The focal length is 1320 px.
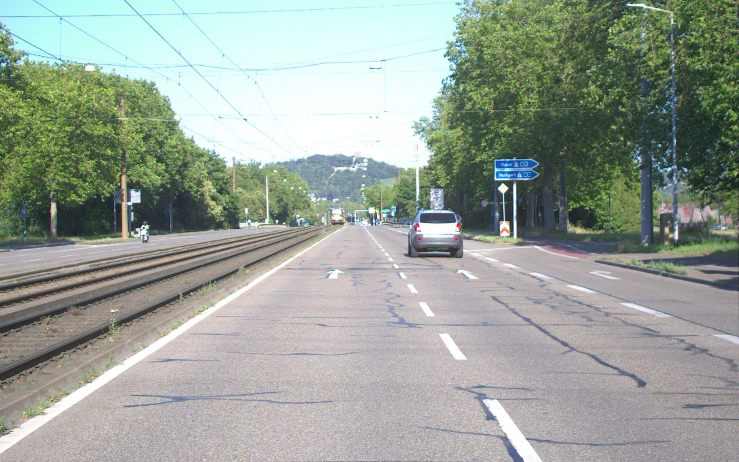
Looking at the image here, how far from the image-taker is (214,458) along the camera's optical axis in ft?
27.0

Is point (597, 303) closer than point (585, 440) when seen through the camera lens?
No

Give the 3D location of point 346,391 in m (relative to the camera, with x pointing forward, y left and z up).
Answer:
(11.33, 0.18, -1.41)

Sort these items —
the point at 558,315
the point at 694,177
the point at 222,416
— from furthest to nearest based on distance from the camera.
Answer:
the point at 694,177 > the point at 558,315 > the point at 222,416

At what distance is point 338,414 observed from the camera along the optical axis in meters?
10.00

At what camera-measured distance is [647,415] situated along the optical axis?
9933 millimetres

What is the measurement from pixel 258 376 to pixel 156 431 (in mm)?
3183

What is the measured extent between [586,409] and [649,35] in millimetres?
41054

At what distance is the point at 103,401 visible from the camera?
418 inches

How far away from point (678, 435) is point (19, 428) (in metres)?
4.57

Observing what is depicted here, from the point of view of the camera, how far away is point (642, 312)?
20.6 metres

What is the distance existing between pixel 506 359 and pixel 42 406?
5.44 m

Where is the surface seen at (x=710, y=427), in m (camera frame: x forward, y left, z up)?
(9.49, -2.47, -1.44)

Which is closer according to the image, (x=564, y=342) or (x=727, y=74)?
(x=564, y=342)

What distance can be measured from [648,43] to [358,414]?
42.4 meters

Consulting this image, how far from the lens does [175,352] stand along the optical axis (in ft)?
47.5

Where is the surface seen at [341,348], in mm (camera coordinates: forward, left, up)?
(15010, 289, -1382)

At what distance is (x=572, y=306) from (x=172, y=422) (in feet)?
43.0

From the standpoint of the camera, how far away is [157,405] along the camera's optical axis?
1038 centimetres

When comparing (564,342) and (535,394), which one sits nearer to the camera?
(535,394)

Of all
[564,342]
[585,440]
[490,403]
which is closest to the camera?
[585,440]

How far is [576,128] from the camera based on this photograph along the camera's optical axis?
259 feet

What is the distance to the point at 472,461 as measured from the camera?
8210 millimetres
